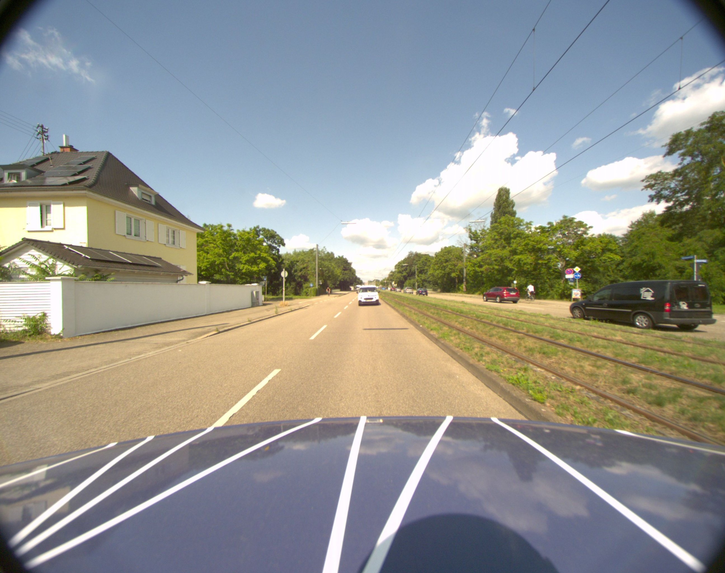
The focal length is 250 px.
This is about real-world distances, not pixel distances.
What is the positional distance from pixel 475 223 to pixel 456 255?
13.0 m

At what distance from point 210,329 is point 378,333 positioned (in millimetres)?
7386

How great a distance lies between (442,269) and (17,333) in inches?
2353

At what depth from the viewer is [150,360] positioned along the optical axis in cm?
656

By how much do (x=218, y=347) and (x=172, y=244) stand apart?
17.9 meters

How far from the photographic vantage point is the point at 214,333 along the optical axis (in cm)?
965

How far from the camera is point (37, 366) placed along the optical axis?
5.92m

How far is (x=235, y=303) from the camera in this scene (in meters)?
19.3

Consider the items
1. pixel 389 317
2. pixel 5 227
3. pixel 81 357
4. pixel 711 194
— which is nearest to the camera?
pixel 81 357

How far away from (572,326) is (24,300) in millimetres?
18339

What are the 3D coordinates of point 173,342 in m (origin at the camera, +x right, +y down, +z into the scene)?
(-6.40, 1.79, 8.54)

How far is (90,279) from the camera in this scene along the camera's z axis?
10.0m

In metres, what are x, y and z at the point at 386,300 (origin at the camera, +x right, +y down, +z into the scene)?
(2.34, 1.14, 26.01)

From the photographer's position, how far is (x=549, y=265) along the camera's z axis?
28413mm

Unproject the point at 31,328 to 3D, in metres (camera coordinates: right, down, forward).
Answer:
(-10.56, 1.23, 8.09)

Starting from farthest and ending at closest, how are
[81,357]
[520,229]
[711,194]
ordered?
[520,229] > [711,194] > [81,357]

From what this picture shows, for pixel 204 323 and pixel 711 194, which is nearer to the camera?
pixel 204 323

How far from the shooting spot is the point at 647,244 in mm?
23703

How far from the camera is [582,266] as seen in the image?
27504mm

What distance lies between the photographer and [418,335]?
839cm

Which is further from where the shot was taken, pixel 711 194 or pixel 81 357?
pixel 711 194

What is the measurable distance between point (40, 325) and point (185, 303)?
18.8 ft

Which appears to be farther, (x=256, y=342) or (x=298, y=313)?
(x=298, y=313)
